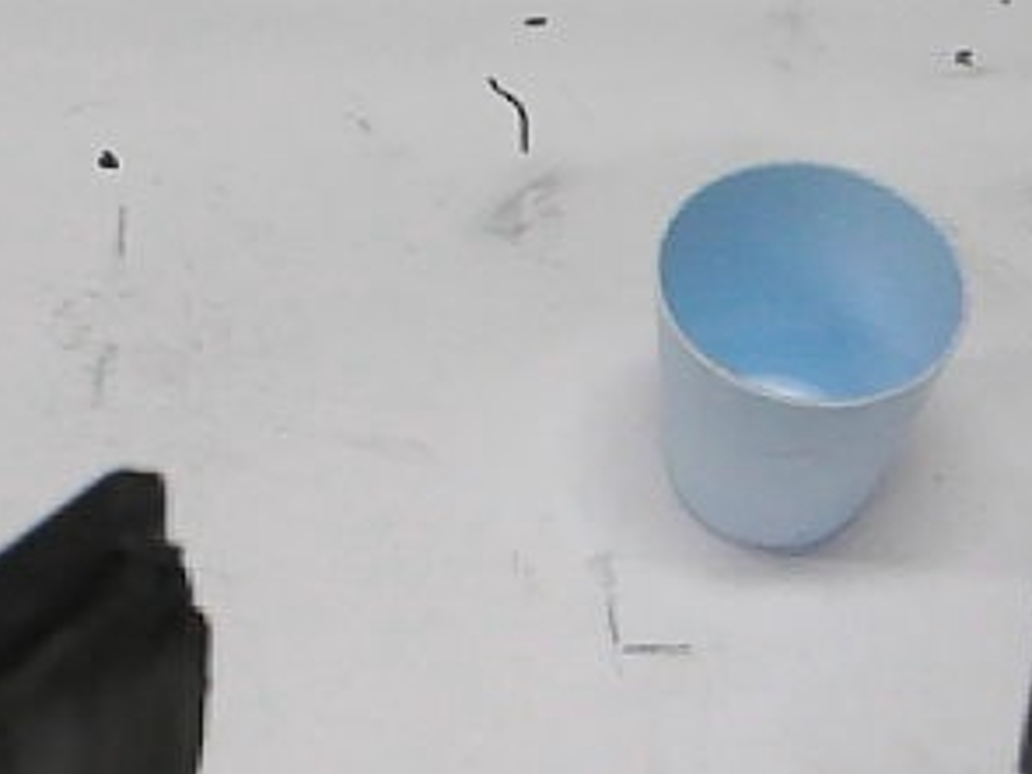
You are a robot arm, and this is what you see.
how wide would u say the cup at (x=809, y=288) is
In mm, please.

69 mm

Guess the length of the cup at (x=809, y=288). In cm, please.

9.9 cm

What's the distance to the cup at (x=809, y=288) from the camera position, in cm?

46.0 cm

